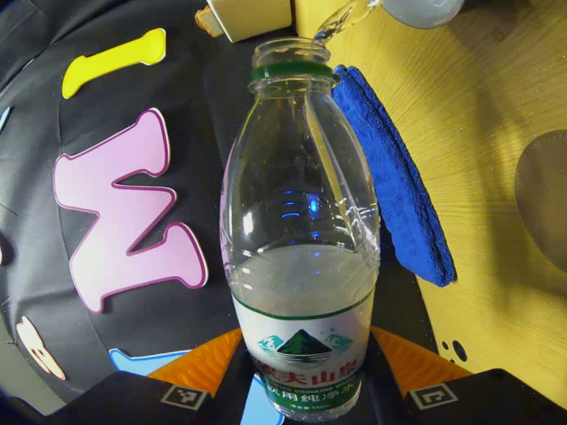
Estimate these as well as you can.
Q: What's the distance to the counter at 499,113 from the camera position in centimeters? Round it.
A: 12 cm.
Q: distance from camera to the spot at pixel 493,253 in centimeters? Round it.
A: 20 cm.
Q: Report the depth value at the spot at pixel 457,245. (in centimeters) Round it.
A: 26 cm.
Q: Please tell me the depth of the spot at pixel 283,294 as seen from the camera. (in centimeters) Round it.
A: 9 cm.
Q: Given the spot at pixel 288,371 and the spot at pixel 491,220, return the one farther from the camera.
A: The spot at pixel 491,220.
Q: How far apart are the counter at 499,113 and the spot at pixel 457,245 in real space, point to point in centimeters? Round it.
A: 19 cm.
Q: which is nearer, the spot at pixel 284,348 or the spot at pixel 168,258
A: The spot at pixel 284,348.
Q: how far away is the spot at pixel 283,294 from the spot at pixel 491,220
(in centimeters) Round it.
A: 21 cm.
